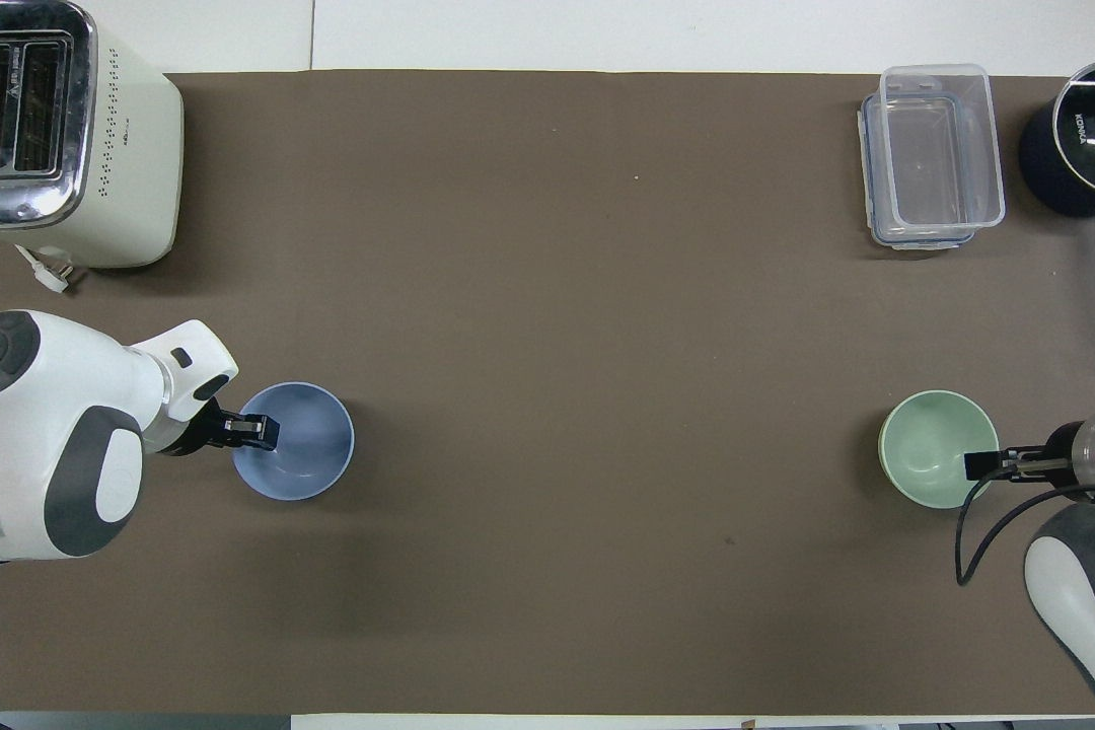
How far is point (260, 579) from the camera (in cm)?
81.9
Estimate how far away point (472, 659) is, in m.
0.816
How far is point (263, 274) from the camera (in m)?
0.874
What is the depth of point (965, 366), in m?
0.853
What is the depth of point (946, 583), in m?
0.827
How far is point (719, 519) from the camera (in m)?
0.839
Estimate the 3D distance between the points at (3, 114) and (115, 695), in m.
0.658
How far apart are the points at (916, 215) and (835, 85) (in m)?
0.197
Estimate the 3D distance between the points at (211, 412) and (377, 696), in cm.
38.9
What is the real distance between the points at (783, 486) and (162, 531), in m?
0.753
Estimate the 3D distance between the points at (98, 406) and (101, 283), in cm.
46.5
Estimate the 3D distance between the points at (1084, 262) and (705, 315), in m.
0.485
